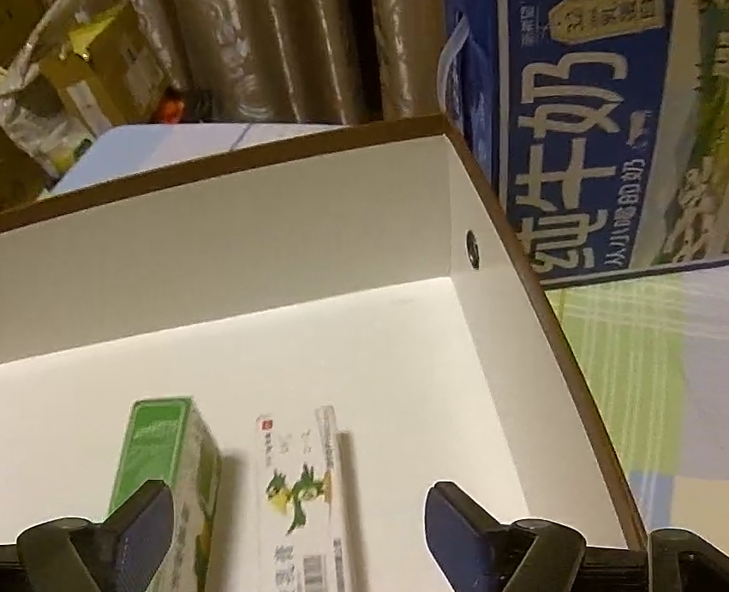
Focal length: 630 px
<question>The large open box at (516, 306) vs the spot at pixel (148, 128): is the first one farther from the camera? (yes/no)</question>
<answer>no</answer>
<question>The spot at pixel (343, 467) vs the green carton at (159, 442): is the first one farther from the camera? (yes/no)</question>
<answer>yes</answer>
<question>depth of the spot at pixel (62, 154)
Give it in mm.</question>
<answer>948 millimetres</answer>
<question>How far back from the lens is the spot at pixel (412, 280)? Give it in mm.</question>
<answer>394 millimetres</answer>
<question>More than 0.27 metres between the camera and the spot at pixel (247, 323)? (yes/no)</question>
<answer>yes</answer>
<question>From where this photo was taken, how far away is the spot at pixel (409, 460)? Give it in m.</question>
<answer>0.313 metres</answer>
